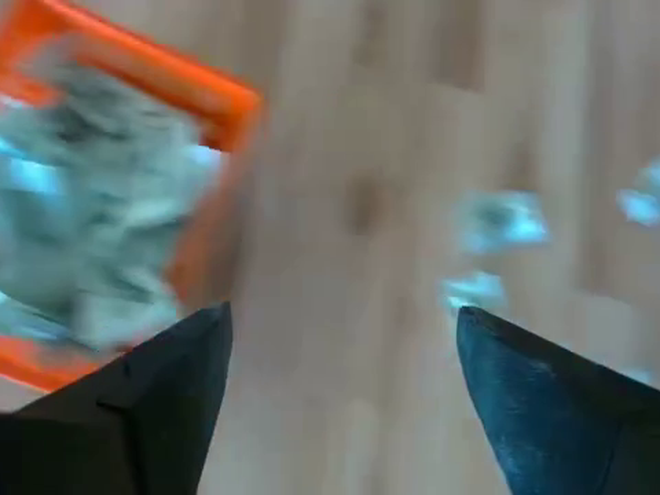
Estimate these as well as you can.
- From the end effector's own viewpoint, up or down to point at the orange bin at (160, 70)?
- Up
- Please estimate how far the orange bin at (160, 70) lies ahead of the gripper tips along its pointing axis.
- 4.8 inches
- What side-to-side motion aligns the claw with the orange bin at (160, 70)?
- 3.1 inches to the left
